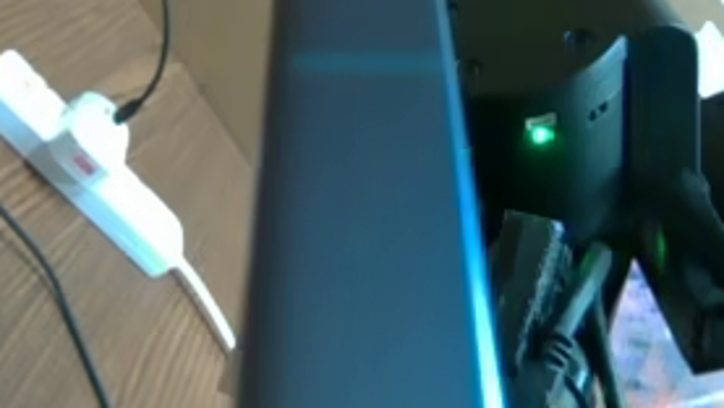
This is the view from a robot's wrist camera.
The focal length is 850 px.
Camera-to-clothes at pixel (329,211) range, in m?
not in view
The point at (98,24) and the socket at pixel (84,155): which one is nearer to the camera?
socket at pixel (84,155)
